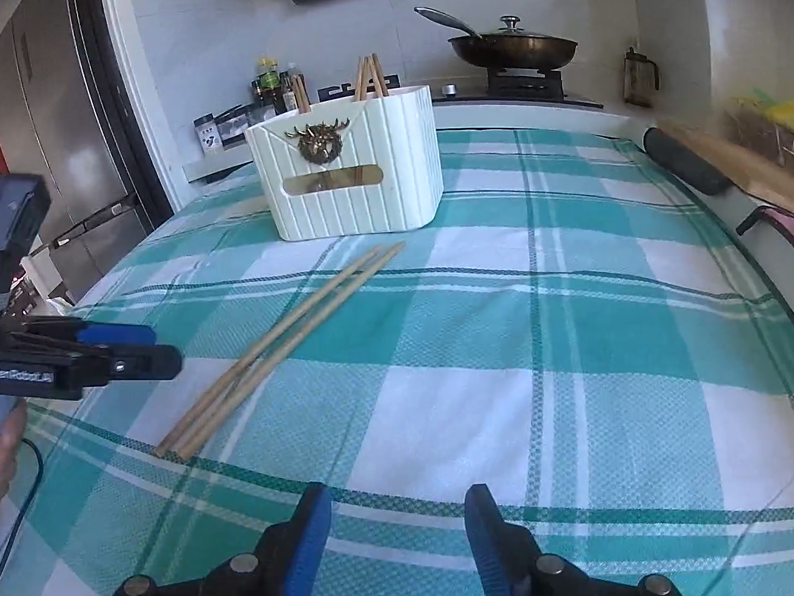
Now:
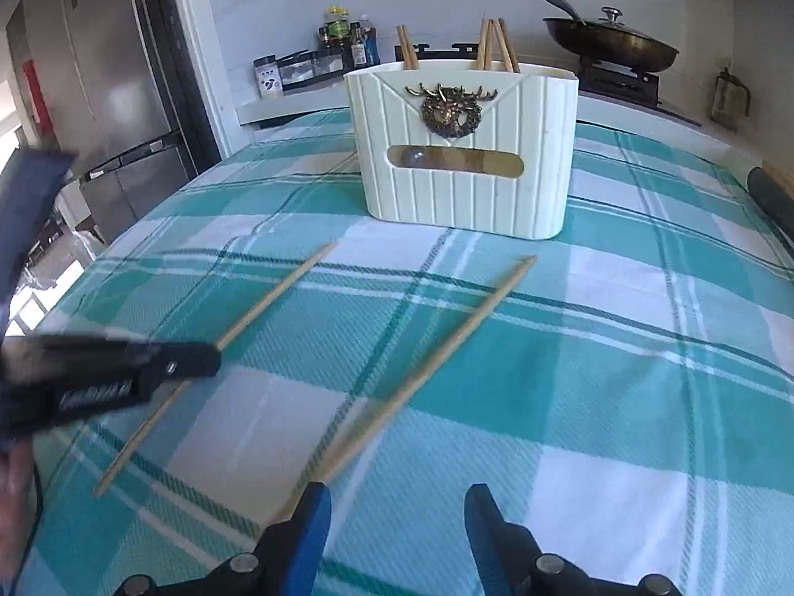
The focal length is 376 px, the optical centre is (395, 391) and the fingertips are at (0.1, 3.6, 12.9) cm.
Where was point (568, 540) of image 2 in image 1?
[408, 428]
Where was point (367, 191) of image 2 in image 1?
[276, 219]
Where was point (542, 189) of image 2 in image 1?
[402, 187]
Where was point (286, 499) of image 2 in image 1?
[205, 433]
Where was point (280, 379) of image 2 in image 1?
[209, 360]
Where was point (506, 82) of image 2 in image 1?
[355, 110]
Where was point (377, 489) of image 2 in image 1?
[263, 414]
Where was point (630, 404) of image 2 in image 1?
[475, 328]
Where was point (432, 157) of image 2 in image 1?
[324, 181]
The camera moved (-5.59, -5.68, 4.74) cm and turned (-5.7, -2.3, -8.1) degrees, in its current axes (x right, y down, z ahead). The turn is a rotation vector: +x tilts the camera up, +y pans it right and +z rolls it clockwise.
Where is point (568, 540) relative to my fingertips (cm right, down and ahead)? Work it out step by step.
Match in image 1: (408, 428)
Lens distortion: too large to triangulate
Depth ~ 12.7 cm
Right of the camera ~ 6.7 cm
Down from the camera ~ 5.8 cm
Offset = (right, down, depth) - fingertips = (6.7, 5.8, 12.7) - (0.1, 3.6, 12.9) = (6.6, 2.2, -0.2) cm
Would closing now pinch that exact spot? no
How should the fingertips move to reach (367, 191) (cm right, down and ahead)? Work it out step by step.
Match in image 1: (276, 219)
Lens distortion: too large to triangulate
Depth ~ 26.3 cm
Right of the camera ~ -2.2 cm
Down from the camera ~ -15.6 cm
Offset = (right, down, depth) - fingertips = (-2.2, -15.6, 26.3) - (0.1, 3.6, 12.9) = (-2.3, -19.2, 13.4) cm
Would closing now pinch that exact spot? no
